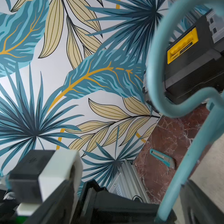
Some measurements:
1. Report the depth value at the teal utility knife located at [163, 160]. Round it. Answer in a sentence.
The camera is separated from the teal utility knife located at [163, 160] by 24 in.
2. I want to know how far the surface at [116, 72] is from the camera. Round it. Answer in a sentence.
The distance between the lens and the surface at [116, 72] is 26 in.
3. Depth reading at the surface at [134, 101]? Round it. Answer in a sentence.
Judging by eye, the surface at [134, 101] is 29 in from the camera.
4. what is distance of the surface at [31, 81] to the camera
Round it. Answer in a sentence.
From where the picture was taken, the surface at [31, 81] is about 24 in away.
